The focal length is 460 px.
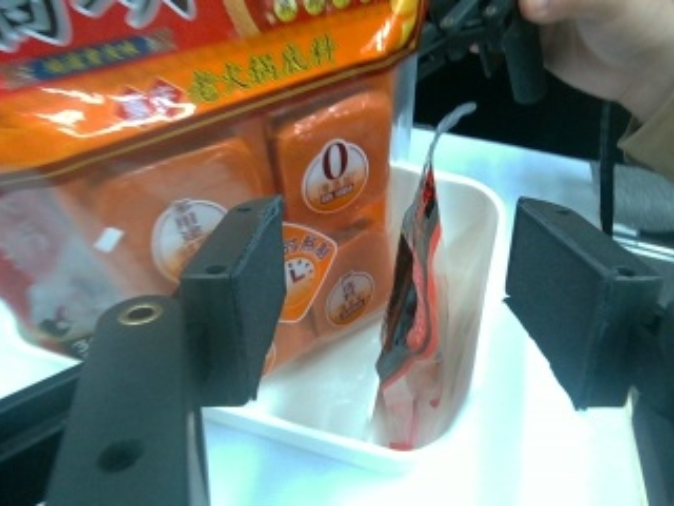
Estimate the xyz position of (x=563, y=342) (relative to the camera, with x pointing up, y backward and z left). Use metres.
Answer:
(-0.018, -0.087, -0.045)

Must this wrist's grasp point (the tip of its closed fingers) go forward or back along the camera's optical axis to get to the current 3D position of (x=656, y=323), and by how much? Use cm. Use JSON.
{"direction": "back", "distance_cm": 3.3}

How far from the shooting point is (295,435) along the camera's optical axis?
0.208 metres

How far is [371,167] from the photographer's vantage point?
21.9cm

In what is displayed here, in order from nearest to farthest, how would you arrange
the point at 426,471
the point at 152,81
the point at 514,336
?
the point at 152,81
the point at 426,471
the point at 514,336

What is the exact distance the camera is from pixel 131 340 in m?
0.071

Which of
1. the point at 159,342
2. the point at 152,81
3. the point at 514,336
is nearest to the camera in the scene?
the point at 159,342

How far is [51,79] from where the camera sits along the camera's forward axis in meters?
0.139

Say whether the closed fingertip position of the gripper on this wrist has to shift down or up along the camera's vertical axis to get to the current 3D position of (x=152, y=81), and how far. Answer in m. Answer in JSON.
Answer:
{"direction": "up", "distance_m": 0.051}

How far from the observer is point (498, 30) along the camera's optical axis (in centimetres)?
23.5

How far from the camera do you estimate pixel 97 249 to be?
17.0cm

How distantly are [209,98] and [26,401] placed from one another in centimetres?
12.1

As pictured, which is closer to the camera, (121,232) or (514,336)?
(121,232)

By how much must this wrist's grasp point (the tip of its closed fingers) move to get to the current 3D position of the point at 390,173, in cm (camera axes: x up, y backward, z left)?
(4.0, -15.0, -1.8)

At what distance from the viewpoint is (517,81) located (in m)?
0.317

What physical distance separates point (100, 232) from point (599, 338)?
0.160 meters

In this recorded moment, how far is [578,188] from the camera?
384mm

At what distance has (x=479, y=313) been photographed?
0.208m

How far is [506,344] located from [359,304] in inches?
4.07

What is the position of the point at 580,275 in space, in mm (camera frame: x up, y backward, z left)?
(-4, -81, -45)

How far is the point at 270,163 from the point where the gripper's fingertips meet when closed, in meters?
0.097

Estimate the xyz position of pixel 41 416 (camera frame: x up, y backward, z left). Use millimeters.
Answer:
(-25, -73, 45)

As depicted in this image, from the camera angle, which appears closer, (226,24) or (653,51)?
(226,24)

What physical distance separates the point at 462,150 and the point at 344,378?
246 mm

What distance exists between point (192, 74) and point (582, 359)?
146 millimetres

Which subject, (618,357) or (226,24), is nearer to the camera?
(618,357)

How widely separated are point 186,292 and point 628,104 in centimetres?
32.7
